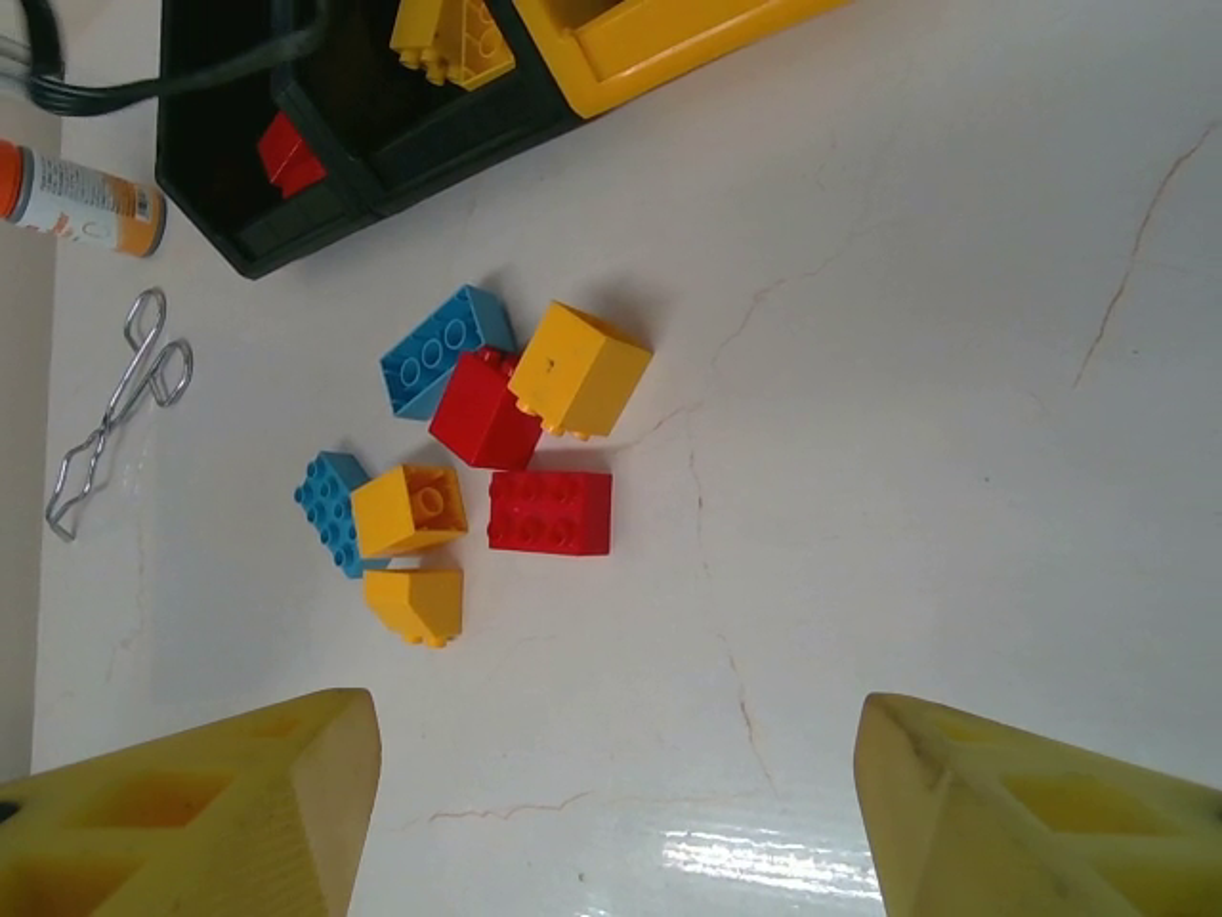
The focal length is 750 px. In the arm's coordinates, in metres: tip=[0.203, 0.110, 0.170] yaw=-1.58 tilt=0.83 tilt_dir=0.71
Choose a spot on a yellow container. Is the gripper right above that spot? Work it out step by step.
Yellow container: at (608, 48)
Spot straight below the gripper: (928, 624)
Gap right in the image ~ -0.089 m
Gap up in the image ~ 0.197 m
Image right, in the arm's axes = (cos(yaw), sin(yaw)) = (cos(-1.58), sin(-1.58)) = (-0.009, -1.000)
Image up, in the arm's axes = (-sin(yaw), cos(yaw)) = (1.000, -0.009)
Move = gap right * image right + gap up * image up = -0.089 * (-0.009, -1.000) + 0.197 * (1.000, -0.009) = (0.198, 0.087) m
Goal = tip + move = (0.203, 0.110) + (0.198, 0.087) = (0.401, 0.197) m
Length of the move = sqrt(0.198**2 + 0.087**2) = 0.216 m
Lined up (within 0.02 m)? 0.216 >= 0.02, so no
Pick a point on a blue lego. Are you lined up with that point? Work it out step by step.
Blue lego: at (472, 319)
Spot straight below the gripper: (928, 624)
Gap right in the image ~ -0.179 m
Gap up in the image ~ 0.120 m
Image right, in the arm's axes = (cos(yaw), sin(yaw)) = (cos(-1.58), sin(-1.58)) = (-0.009, -1.000)
Image up, in the arm's axes = (-sin(yaw), cos(yaw)) = (1.000, -0.009)
Move = gap right * image right + gap up * image up = -0.179 * (-0.009, -1.000) + 0.120 * (1.000, -0.009) = (0.122, 0.178) m
Goal = tip + move = (0.203, 0.110) + (0.122, 0.178) = (0.325, 0.288) m
Length of the move = sqrt(0.122**2 + 0.178**2) = 0.216 m
Lined up (within 0.02 m)? 0.216 >= 0.02, so no
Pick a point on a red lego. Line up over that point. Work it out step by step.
Red lego: at (545, 511)
Spot straight below the gripper: (928, 624)
Gap right in the image ~ -0.134 m
Gap up in the image ~ 0.036 m
Image right, in the arm's axes = (cos(yaw), sin(yaw)) = (cos(-1.58), sin(-1.58)) = (-0.009, -1.000)
Image up, in the arm's axes = (-sin(yaw), cos(yaw)) = (1.000, -0.009)
Move = gap right * image right + gap up * image up = -0.134 * (-0.009, -1.000) + 0.036 * (1.000, -0.009) = (0.037, 0.134) m
Goal = tip + move = (0.203, 0.110) + (0.037, 0.134) = (0.240, 0.244) m
Length of the move = sqrt(0.037**2 + 0.134**2) = 0.139 m
Lined up before the move (within 0.02 m)? 0.139 >= 0.02, so no
